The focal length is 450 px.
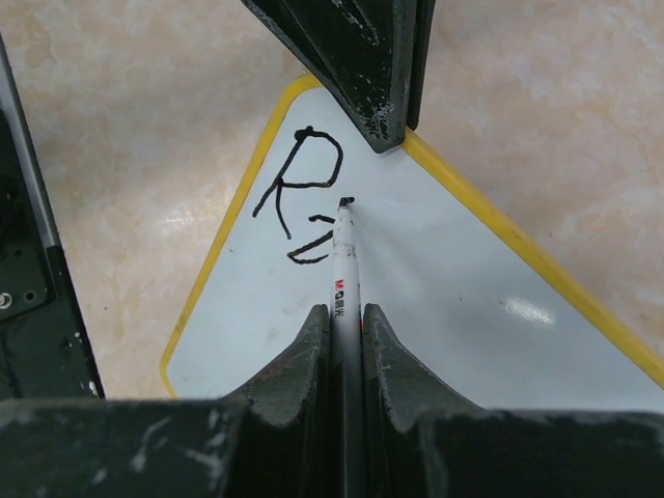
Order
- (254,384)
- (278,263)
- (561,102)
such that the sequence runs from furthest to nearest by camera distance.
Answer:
(561,102) > (278,263) > (254,384)

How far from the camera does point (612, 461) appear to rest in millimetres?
31

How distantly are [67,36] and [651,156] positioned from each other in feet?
1.814

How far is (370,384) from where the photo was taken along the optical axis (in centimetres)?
8.3

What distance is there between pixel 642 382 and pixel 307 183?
0.477 ft

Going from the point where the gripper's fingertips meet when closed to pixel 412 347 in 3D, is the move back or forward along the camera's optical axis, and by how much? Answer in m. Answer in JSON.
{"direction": "forward", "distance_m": 0.042}

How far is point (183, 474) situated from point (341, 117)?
0.156 m

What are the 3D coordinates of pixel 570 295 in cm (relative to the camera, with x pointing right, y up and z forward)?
(8.1, -1.6, 14.7)

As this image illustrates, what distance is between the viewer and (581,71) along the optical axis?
1.288 ft

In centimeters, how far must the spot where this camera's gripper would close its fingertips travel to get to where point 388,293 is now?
4.3

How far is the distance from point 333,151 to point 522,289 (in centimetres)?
8.9

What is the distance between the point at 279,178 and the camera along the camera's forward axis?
0.202 meters

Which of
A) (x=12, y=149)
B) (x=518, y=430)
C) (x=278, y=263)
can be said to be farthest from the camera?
(x=12, y=149)

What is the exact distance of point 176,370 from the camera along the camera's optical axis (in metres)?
0.321

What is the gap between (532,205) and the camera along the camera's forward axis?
0.375 m

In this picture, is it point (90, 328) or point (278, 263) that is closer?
point (278, 263)

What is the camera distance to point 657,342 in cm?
34.5

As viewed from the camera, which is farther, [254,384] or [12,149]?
[12,149]

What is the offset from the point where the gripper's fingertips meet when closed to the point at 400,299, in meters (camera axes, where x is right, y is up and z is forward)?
(0.022, 0.001, 0.037)

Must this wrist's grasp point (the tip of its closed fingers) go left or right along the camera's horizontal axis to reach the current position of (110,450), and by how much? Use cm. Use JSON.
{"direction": "left", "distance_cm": 2.3}

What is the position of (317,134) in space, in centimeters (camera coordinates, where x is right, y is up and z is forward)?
(-0.5, 4.6, 18.1)

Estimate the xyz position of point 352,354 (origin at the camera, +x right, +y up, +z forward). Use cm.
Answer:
(0.5, -2.8, 11.7)

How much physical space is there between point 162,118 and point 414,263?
0.335m

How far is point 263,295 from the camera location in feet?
0.784

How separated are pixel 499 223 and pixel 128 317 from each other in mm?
341

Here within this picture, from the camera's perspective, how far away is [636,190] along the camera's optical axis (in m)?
0.369

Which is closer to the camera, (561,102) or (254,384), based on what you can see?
(254,384)
